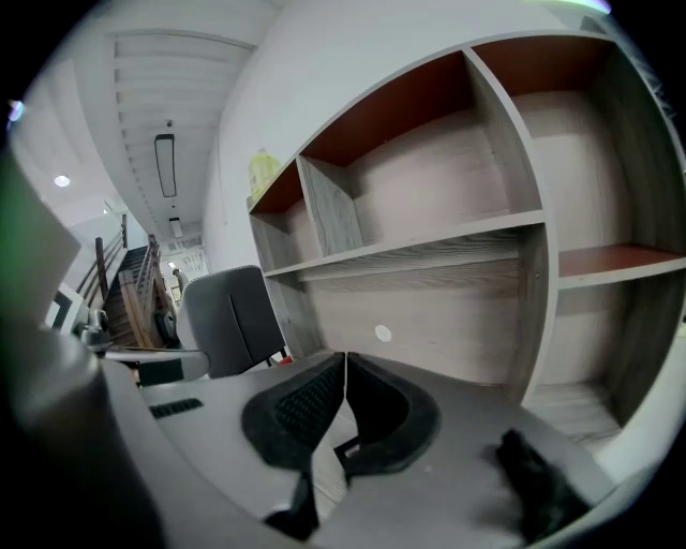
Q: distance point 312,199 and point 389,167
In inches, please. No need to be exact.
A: 7 in
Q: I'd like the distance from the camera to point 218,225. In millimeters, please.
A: 1532 mm
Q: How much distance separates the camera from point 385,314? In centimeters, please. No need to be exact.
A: 39 cm
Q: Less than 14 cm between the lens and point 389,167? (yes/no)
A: no
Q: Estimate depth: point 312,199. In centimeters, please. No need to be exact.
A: 27 cm
